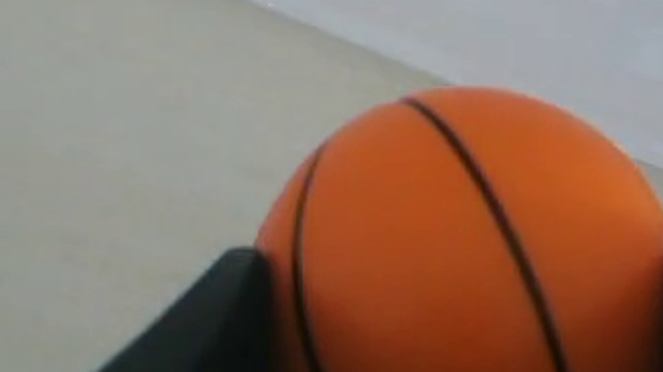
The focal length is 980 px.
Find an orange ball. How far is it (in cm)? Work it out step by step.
Location: (469, 251)
Endpoints: (277, 312), (661, 348)
Size in pixels = sqrt((661 - 277)**2 + (348 - 312)**2) = 386 px
True size ~ 4.3 cm
Depth = focal length * true size / size in pixels = 980 * 4.3 / 386 = 10.9 cm
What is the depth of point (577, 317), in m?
0.105
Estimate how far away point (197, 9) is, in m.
0.281
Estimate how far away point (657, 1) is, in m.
0.262
